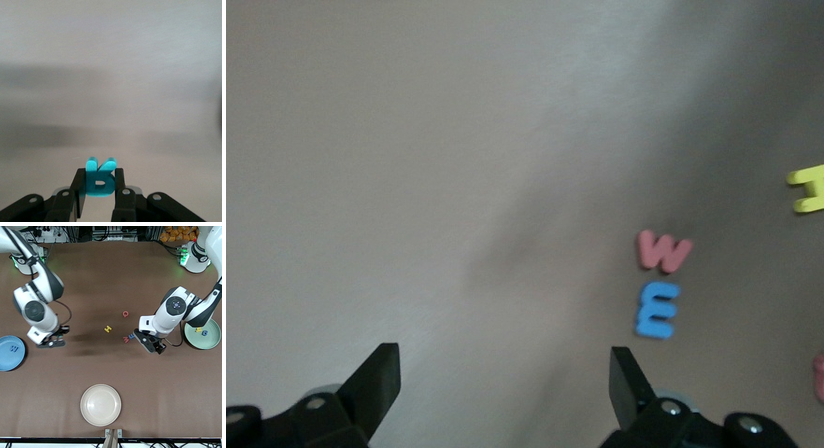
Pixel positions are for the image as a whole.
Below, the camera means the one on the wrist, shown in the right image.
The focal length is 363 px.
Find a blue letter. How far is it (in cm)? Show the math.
Location: (657, 312)
Edge pixels: (652, 336), (661, 282)
Span in the image = √((661 - 652)² + (336 - 282)²) = 55 px
True span ≈ 3.8 cm
Depth = focal length × true span / span in the image = 363 × 3.8 / 55 = 25.1 cm
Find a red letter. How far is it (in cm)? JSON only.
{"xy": [662, 251], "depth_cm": 24.5}
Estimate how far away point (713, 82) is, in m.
0.253
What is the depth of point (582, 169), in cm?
25.3
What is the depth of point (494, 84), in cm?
25.3
